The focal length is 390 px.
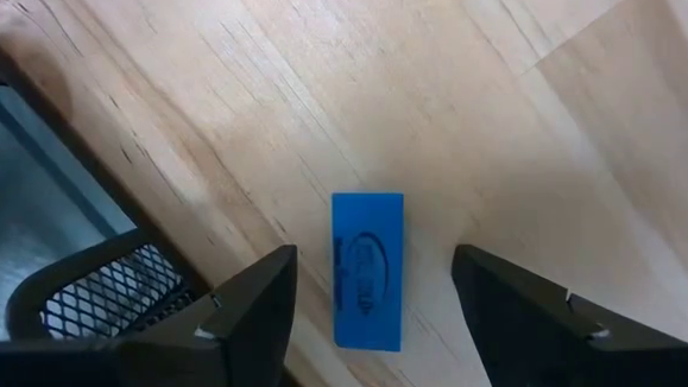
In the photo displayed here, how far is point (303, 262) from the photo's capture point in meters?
0.113

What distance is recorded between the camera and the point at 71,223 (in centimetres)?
12.4

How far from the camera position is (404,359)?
0.114 meters

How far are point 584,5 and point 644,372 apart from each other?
0.262ft

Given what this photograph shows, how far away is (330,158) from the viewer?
0.106 metres

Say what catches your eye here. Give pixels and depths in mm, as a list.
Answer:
- small blue eraser [367,272]: 105 mm

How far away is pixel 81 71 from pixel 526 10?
123 mm

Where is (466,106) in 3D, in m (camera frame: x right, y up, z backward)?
(0.031, 0.022, -0.097)

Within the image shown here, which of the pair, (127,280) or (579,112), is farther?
(127,280)

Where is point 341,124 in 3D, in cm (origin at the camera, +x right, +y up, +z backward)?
(-0.1, 1.9, -10.3)

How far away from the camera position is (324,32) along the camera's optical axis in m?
0.099

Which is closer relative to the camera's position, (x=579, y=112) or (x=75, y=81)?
(x=579, y=112)

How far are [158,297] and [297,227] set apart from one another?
1.93 inches

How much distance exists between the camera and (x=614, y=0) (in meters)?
0.087

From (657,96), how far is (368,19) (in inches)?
2.82

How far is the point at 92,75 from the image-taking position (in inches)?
4.44

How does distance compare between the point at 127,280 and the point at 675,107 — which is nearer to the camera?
the point at 675,107

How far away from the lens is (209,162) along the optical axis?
4.40 inches
